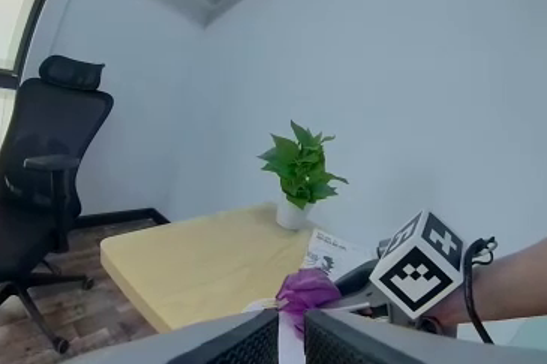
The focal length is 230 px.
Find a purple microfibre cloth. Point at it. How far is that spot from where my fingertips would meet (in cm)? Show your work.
Where the fingertips would meet: pixel (307, 302), depth ≈ 11.0 cm
Purple microfibre cloth: pixel (309, 288), depth ≈ 29.2 cm
Forward = object depth − fingertip depth = 29.2 − 11.0 = 18.2 cm
Right of the fingertips ≈ 1.5 cm
Down from the fingertips ≈ 6.7 cm
Distance = √(forward² + right² + down²) = √(18.2² + 1.5² + 6.7²) = 19.5 cm
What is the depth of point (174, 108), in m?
1.538
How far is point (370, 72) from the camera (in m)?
0.974
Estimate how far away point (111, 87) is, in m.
1.097
